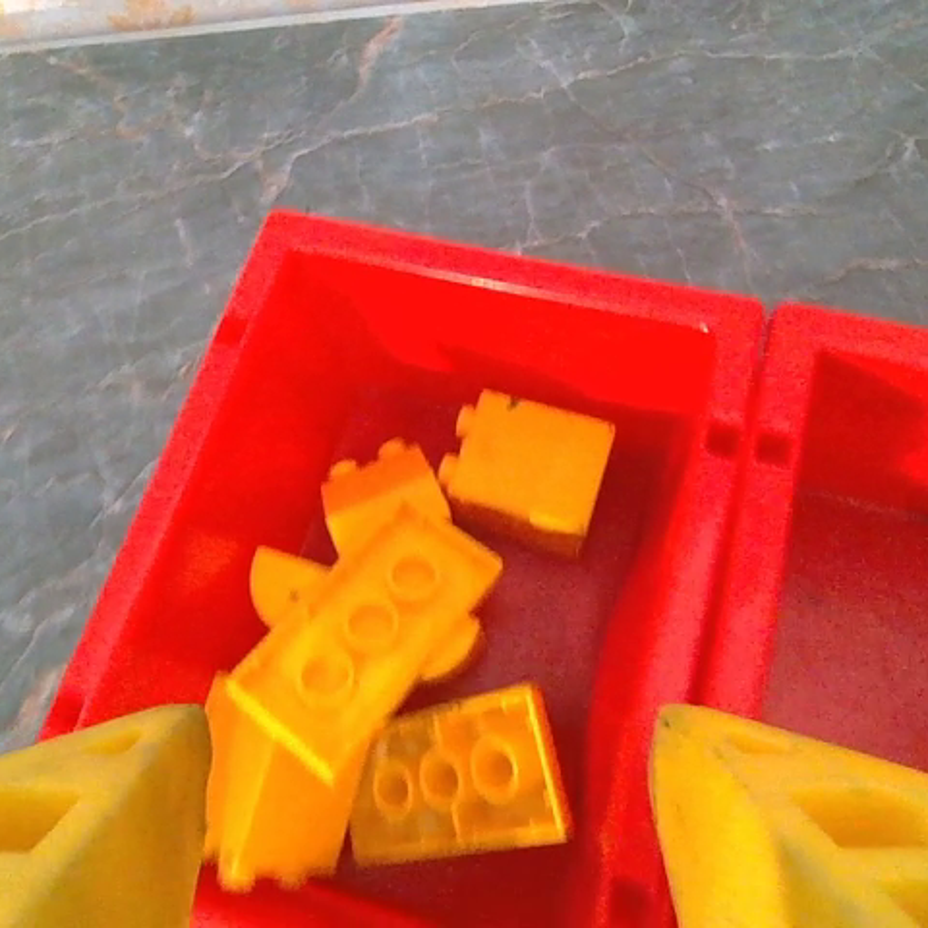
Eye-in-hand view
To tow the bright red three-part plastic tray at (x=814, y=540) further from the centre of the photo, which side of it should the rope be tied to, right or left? Right.
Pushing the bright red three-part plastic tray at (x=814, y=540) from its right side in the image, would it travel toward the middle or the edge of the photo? The middle.
